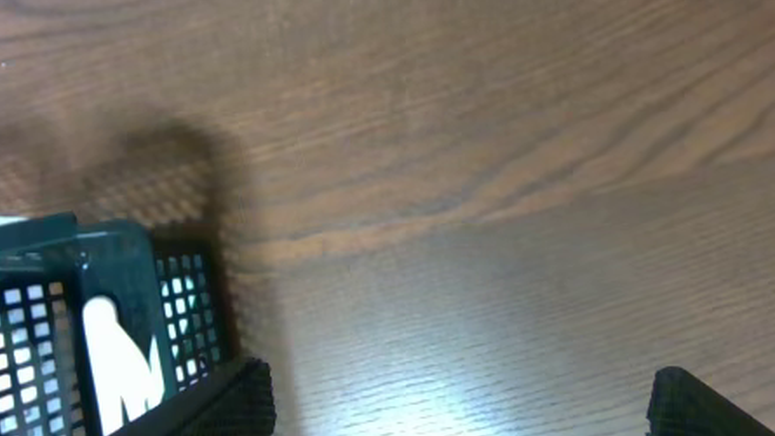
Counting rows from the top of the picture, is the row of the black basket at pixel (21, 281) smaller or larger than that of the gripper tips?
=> smaller
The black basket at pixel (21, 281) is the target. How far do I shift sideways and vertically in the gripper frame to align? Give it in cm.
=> left: 27.9 cm / down: 12.4 cm
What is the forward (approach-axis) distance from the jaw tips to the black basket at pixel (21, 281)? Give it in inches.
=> approximately 9.0 in
